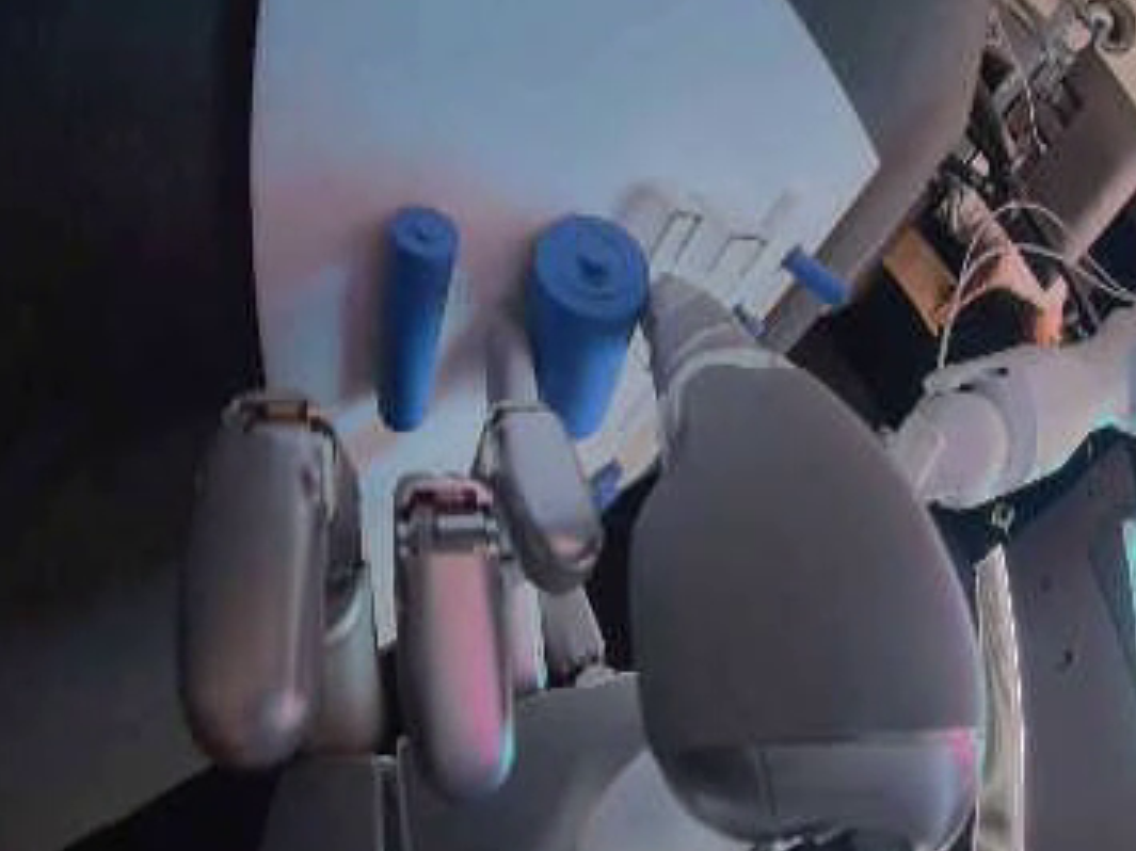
Depth to the slimmer blue peg at (414, 315), please. Tell me briefly.
About 8.2 centimetres.
How long is the slimmer blue peg at (414, 315), as best you can tell? Tell me briefly.
Probably 4.8 centimetres.
